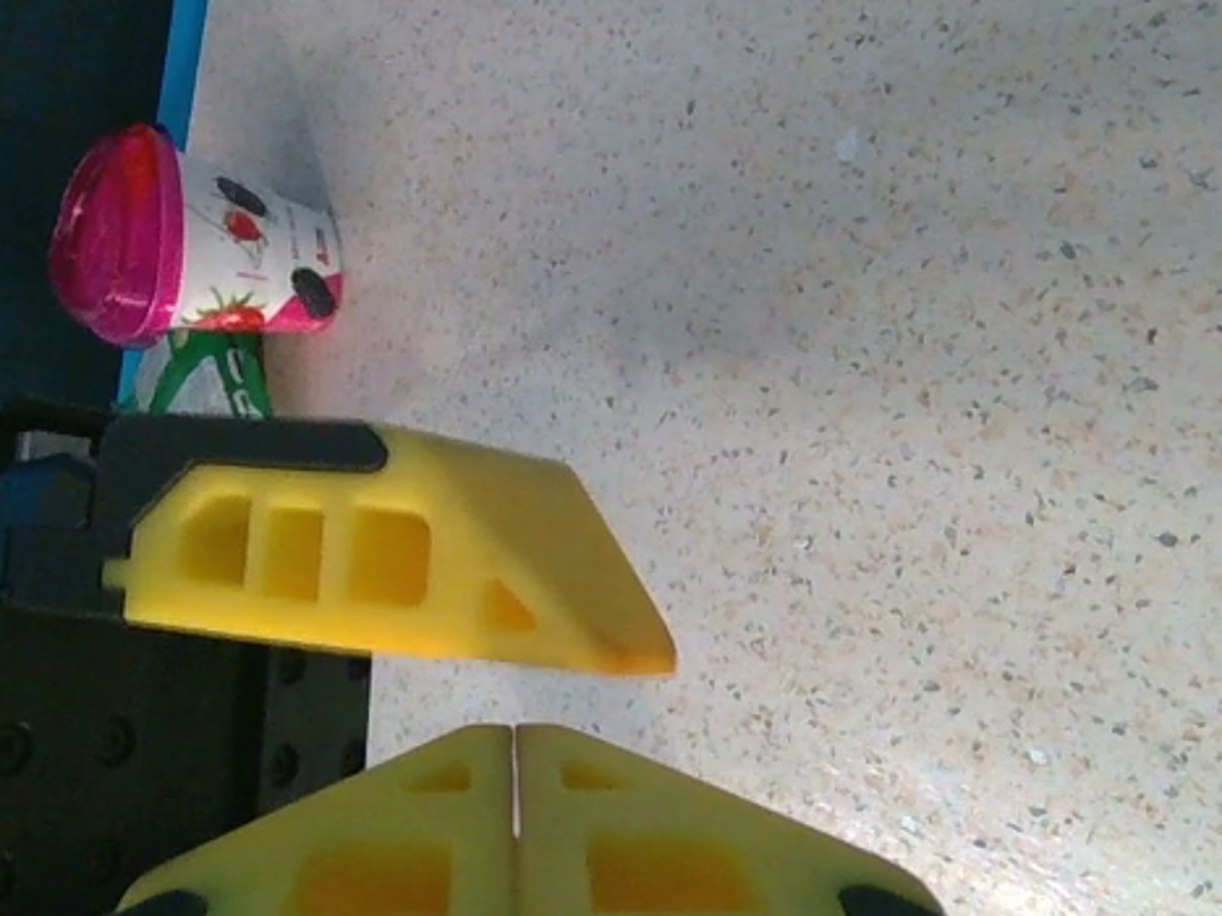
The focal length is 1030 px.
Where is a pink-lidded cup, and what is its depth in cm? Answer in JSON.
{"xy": [189, 260], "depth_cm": 43.0}
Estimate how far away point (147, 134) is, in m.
0.44
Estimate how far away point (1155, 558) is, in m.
0.24
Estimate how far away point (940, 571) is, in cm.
27.5
